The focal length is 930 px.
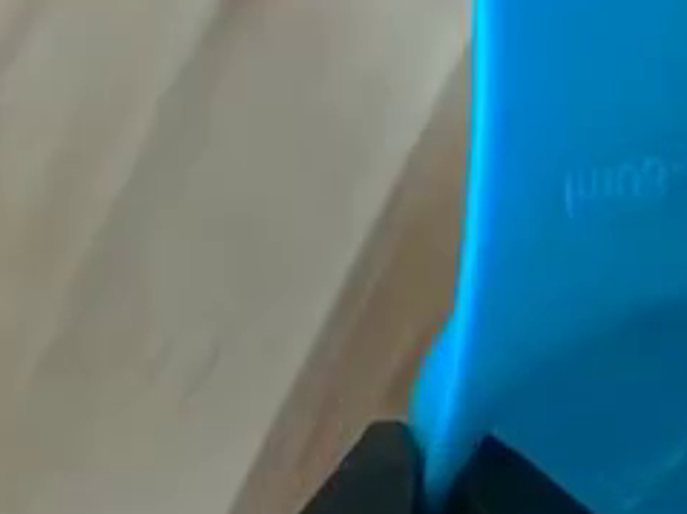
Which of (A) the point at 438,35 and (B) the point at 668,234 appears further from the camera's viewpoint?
(A) the point at 438,35

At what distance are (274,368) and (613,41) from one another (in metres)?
0.101

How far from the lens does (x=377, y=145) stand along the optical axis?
0.174m

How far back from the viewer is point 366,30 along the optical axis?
0.174 meters

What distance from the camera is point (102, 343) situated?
6.71 inches

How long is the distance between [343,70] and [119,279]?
0.185 ft

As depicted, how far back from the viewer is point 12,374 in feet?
0.555

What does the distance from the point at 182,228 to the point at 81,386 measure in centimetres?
3.4

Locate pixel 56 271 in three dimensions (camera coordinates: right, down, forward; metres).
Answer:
(-0.052, 0.003, 0.170)

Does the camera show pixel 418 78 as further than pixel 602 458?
Yes

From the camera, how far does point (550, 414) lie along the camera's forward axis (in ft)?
0.341

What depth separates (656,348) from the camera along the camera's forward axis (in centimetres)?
10.5

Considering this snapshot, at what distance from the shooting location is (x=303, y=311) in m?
0.173

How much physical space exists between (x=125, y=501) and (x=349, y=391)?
46 millimetres

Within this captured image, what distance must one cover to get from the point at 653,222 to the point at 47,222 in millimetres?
114

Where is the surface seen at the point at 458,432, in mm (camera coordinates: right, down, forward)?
(12, 18, 94)

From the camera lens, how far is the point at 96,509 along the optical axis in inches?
6.70

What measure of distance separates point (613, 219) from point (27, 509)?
0.409 ft

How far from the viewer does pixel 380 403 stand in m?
0.174

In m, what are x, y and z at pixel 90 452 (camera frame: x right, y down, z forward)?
(-0.047, 0.036, 0.170)

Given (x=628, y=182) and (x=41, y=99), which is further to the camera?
(x=41, y=99)
